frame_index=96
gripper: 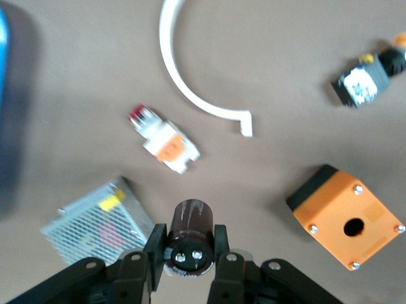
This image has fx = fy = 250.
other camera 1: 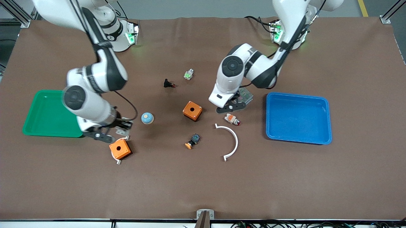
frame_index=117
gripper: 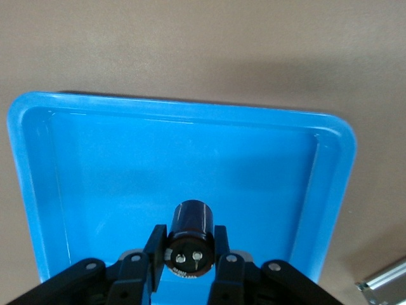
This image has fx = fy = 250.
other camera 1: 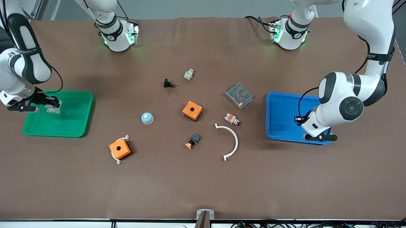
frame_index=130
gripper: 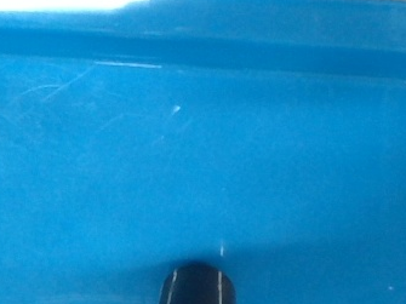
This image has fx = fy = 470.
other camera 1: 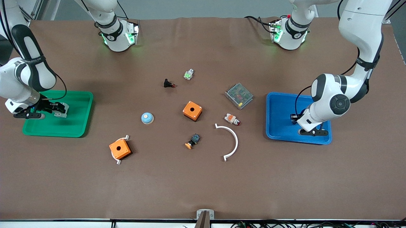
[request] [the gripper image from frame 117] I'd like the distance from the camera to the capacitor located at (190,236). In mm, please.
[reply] Roughly 138 mm.
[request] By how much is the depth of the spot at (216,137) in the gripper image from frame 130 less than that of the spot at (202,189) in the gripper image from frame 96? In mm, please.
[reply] 131 mm.
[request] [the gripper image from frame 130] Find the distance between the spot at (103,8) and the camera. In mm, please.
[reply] Roughly 137 mm.
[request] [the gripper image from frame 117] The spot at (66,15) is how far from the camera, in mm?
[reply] Roughly 230 mm.
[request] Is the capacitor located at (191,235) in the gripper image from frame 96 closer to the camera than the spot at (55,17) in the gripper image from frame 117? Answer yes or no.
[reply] Yes.
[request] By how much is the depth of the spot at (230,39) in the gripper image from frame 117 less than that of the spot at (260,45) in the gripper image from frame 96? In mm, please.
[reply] 36 mm.
